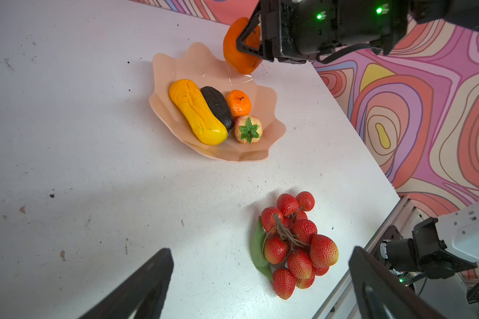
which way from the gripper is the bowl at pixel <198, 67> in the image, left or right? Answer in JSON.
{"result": "left"}
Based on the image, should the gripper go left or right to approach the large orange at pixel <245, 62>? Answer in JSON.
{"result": "left"}
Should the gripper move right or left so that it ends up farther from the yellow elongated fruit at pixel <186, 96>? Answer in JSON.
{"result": "right"}
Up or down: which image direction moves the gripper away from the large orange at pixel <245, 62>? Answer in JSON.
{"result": "down"}
